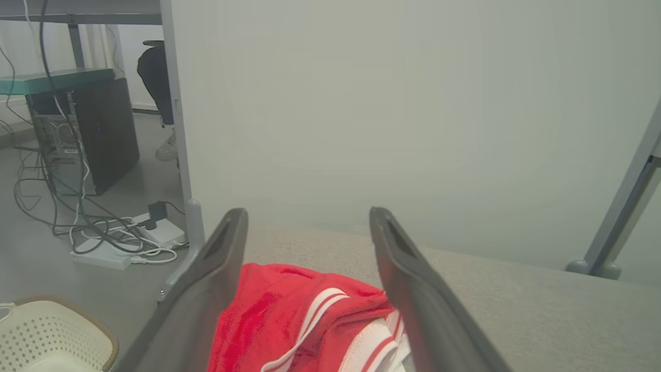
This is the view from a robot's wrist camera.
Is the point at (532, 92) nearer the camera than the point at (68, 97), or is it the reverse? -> The point at (532, 92)
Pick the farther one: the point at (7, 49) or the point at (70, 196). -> The point at (7, 49)
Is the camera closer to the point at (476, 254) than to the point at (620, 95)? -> No
